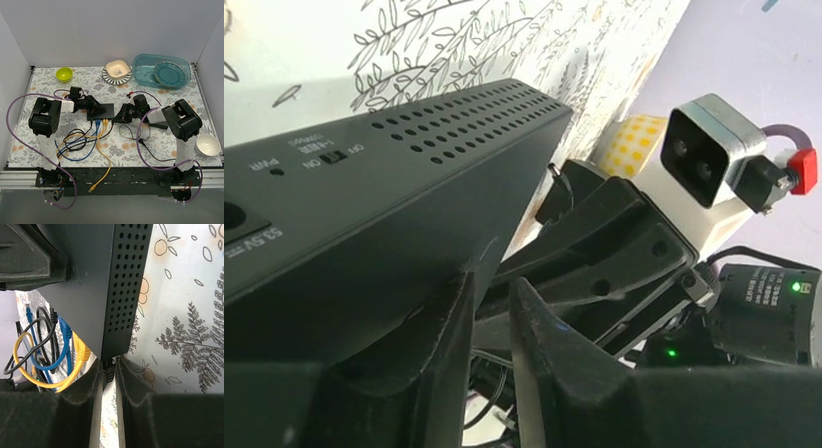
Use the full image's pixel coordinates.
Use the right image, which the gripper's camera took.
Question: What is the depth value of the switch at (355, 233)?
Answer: 0.078m

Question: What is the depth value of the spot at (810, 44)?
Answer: 0.611m

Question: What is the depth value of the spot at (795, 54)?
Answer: 0.620m

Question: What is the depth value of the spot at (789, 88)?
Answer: 0.635m

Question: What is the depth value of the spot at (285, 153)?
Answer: 0.081m

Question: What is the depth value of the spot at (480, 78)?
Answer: 0.146m

